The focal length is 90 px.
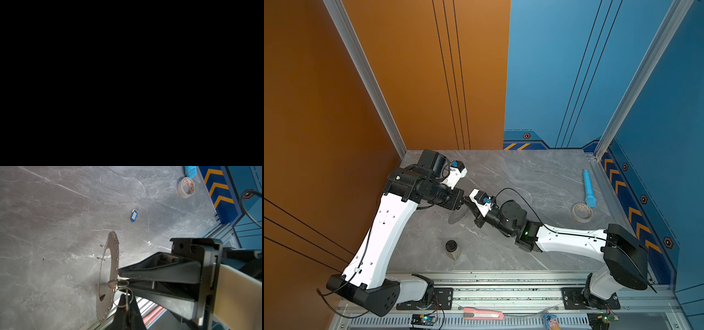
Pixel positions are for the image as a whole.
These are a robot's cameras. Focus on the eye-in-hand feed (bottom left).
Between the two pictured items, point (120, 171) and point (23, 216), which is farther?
point (120, 171)

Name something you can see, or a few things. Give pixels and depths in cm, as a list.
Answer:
- blue key [133,215]: 40.5 cm

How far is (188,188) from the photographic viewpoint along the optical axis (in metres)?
0.504

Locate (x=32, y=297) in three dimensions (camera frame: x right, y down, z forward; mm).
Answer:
(-312, 157, 301)

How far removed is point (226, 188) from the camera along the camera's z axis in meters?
0.536

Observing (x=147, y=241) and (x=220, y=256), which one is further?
(x=147, y=241)

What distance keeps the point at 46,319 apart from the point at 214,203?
1.028 metres

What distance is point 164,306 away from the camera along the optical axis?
0.093 meters

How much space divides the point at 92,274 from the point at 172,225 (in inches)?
16.93

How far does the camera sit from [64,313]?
1.062ft

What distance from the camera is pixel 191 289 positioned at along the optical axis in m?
0.101

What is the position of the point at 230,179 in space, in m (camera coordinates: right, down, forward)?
(0.569, -0.344, 0.508)

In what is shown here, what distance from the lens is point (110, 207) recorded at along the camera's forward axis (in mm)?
384

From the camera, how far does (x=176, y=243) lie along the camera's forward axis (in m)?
0.140

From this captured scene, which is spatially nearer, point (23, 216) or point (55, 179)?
point (23, 216)

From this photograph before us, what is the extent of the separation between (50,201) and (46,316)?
14.49 inches

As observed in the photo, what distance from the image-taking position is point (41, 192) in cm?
32.0

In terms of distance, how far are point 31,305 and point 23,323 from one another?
0.050 m
